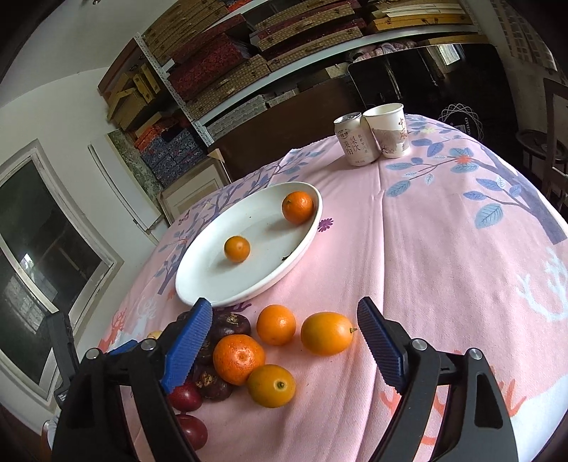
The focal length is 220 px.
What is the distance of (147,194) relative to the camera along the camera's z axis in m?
1.408

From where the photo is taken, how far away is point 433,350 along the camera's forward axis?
63mm

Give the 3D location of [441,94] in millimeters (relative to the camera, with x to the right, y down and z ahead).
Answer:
(1587, -1499, 1401)

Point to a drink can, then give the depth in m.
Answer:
(355, 140), 0.328 m

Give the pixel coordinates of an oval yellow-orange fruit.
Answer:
(327, 332)

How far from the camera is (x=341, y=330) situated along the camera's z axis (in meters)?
0.146

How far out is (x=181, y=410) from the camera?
151 mm

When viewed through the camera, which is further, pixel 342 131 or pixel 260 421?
pixel 342 131

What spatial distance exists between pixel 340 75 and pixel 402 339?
126.0 cm

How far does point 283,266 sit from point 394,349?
0.154 m

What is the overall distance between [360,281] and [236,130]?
3.926 feet

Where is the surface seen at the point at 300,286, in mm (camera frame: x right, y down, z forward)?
(16, 47, 234)

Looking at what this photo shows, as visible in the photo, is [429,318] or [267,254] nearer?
[429,318]

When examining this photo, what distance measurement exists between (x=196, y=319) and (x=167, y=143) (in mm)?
1632

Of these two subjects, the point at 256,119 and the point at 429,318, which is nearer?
the point at 429,318

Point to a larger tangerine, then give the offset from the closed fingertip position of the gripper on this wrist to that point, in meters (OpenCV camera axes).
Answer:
(297, 207), offset (0.015, -0.084, 0.166)

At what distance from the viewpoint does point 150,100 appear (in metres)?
1.062

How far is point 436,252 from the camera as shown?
165mm

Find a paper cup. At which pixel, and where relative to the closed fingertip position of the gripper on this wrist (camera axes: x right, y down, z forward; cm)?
[389,130], offset (16.3, -21.4, 15.6)

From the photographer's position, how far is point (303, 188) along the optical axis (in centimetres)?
33.5

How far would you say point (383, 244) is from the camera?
21.1 cm

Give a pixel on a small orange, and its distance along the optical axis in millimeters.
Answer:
(237, 249), 298 millimeters
